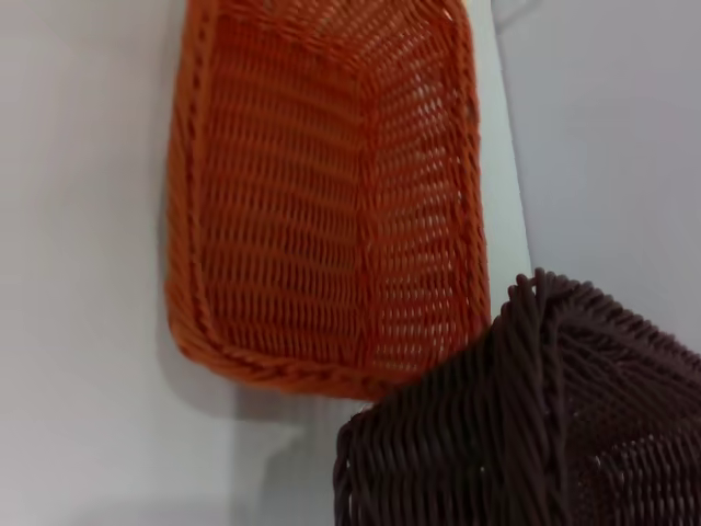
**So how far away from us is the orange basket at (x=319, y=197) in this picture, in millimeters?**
About 447 millimeters from the camera.

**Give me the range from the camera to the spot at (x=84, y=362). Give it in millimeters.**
Its depth is about 338 millimeters.

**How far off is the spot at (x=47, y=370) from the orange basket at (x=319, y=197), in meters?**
Somewhere around 0.20 meters.

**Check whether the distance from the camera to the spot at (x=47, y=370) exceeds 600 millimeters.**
No

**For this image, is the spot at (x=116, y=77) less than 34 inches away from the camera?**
Yes

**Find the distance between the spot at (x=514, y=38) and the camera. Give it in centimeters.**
Roughly 69 centimeters from the viewpoint.

